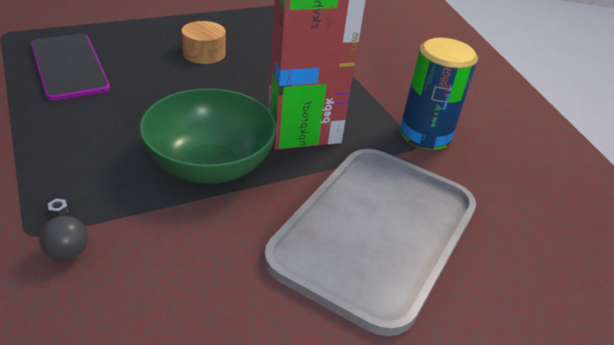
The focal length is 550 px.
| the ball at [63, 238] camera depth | 48 cm. |
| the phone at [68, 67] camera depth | 74 cm. |
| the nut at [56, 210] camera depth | 53 cm. |
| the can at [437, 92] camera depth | 63 cm. |
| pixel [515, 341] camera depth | 48 cm. |
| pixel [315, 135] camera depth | 66 cm. |
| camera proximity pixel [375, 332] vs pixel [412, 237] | Pixel [375, 332]. |
